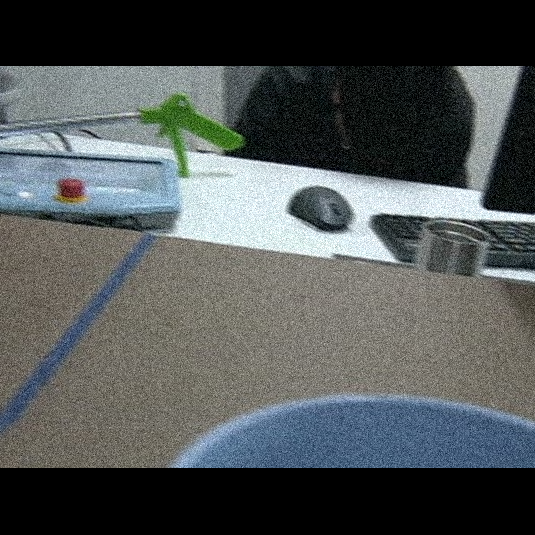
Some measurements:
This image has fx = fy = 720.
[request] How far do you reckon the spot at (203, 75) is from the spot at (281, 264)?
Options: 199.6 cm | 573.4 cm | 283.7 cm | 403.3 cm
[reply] 199.6 cm
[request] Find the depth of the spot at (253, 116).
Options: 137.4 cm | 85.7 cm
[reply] 137.4 cm
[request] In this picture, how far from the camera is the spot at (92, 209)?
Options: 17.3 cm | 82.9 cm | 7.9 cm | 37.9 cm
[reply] 82.9 cm
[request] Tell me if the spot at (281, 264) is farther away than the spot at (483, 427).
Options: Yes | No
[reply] Yes
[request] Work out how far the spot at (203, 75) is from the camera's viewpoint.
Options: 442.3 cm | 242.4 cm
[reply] 242.4 cm
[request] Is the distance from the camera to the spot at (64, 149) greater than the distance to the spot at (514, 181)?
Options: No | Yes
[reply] Yes
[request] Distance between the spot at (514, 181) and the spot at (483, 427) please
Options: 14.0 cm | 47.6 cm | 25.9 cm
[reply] 47.6 cm
